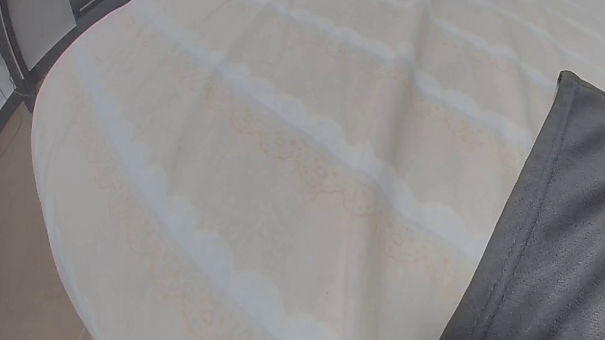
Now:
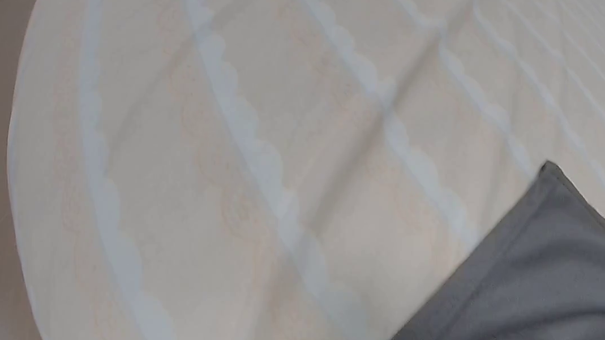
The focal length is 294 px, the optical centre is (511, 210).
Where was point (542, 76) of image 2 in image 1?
[524, 16]
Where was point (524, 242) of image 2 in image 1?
[572, 134]
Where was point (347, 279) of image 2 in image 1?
[434, 197]
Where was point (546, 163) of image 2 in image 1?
[561, 73]
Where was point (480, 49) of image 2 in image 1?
[463, 10]
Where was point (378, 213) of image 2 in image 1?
[440, 141]
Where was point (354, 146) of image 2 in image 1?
[397, 98]
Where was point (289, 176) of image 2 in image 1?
[352, 134]
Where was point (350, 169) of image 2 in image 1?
[402, 115]
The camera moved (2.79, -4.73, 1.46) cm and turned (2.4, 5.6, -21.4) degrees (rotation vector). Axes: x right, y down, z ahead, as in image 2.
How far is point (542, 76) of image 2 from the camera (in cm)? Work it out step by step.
In image 1: (524, 16)
Lens distortion: too large to triangulate
Estimated depth: about 27.2 cm
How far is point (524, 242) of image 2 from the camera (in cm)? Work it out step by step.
In image 1: (572, 134)
Lens distortion: small
Corrected for the turn = (572, 134) rotated by (-2.4, -5.6, 21.4) degrees = (563, 169)
Shift in y = 169 - 242 = -73 px
Pixels from centre = 169 - 210 = -41 px
Depth = (focal length * move down - pixels from centre * move ahead) / shift = (294 * (-4.73) - (-41) * 1.46) / (-73) = (-1390.62 - (-59.86)) / (-73) = -1330.76 / (-73) = 18.2 cm
